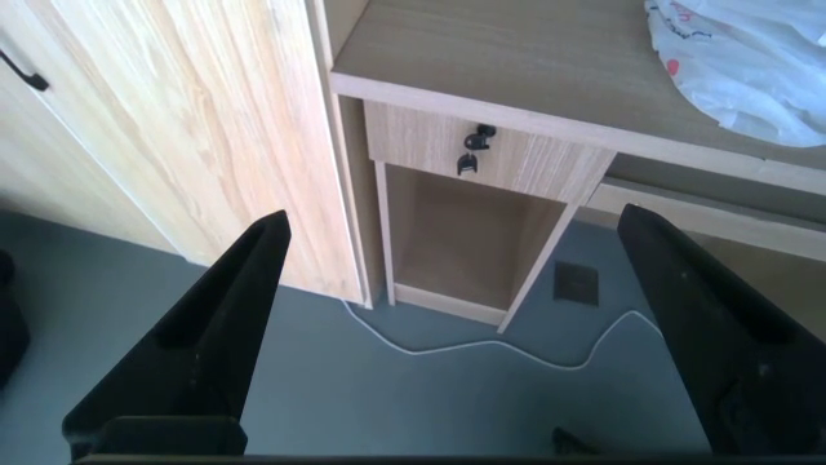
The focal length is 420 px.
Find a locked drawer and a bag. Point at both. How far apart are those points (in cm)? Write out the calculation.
Locked drawer: at (551, 168), depth ≈ 50.1 cm
Bag: at (741, 47), depth ≈ 40.4 cm
Offset across the image ≈ 18.4 cm
Depth offset = 50.1 - 40.4 = 9.7 cm
Total distance = √(offset across the image² + depth offset²) = √(18.4² + 9.7²) = 20.8 cm
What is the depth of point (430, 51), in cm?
46.3
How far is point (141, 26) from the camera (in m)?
0.441
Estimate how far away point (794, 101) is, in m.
0.391
